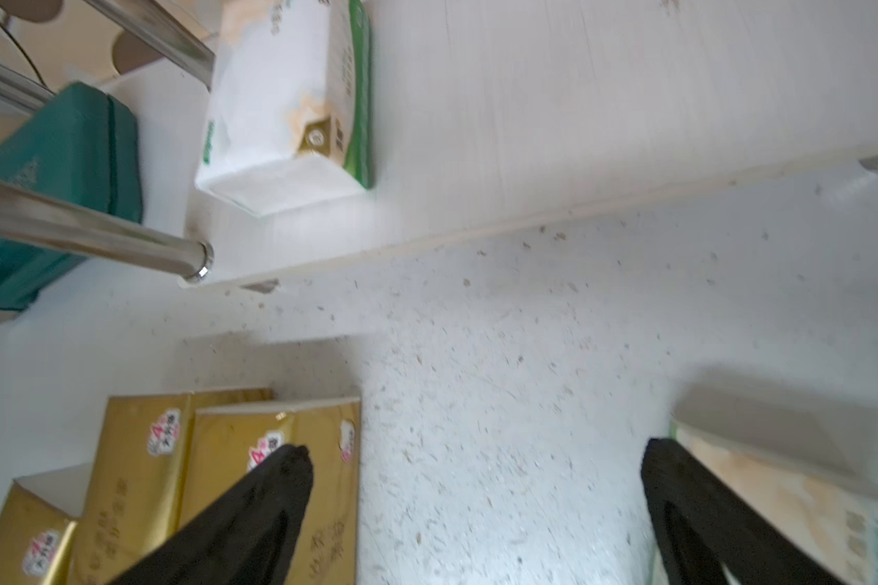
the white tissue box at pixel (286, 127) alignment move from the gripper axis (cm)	left: 10.4 / up: 6.6
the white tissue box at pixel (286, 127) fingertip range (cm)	19.0
